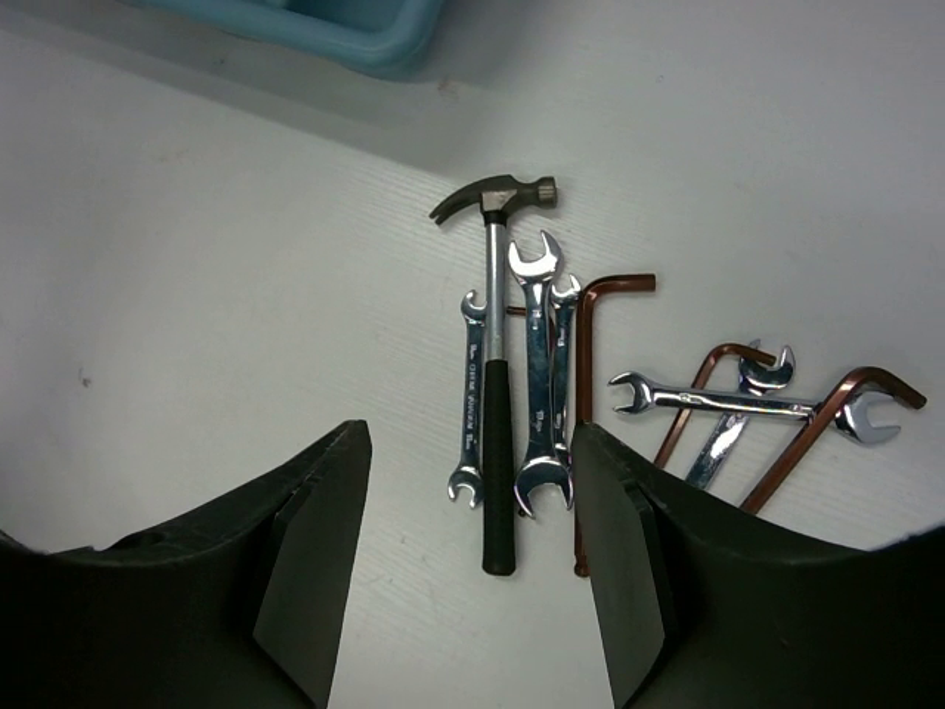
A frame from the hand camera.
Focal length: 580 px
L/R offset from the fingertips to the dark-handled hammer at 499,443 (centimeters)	right 1.9
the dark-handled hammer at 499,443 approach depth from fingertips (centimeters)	10.4
